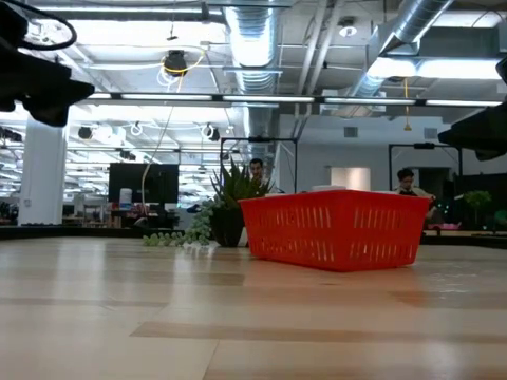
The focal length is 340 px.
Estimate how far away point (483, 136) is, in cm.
36.6
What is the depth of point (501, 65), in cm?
41.0
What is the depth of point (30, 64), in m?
0.333
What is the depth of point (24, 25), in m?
0.394
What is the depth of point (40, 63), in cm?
33.5
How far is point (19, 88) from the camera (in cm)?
33.4
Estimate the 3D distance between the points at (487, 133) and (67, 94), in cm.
45.9
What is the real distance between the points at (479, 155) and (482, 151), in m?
0.055
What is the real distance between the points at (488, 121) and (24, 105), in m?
0.514
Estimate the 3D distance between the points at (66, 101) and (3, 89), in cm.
6.3
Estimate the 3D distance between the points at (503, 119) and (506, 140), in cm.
2.2
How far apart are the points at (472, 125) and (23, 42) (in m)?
0.521
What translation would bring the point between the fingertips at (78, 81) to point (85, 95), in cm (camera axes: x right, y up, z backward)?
-0.4, -0.8, -2.2
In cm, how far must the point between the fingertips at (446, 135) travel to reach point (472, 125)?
3.1
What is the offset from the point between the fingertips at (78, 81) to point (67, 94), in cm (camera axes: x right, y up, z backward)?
-2.5, -0.7, -2.2
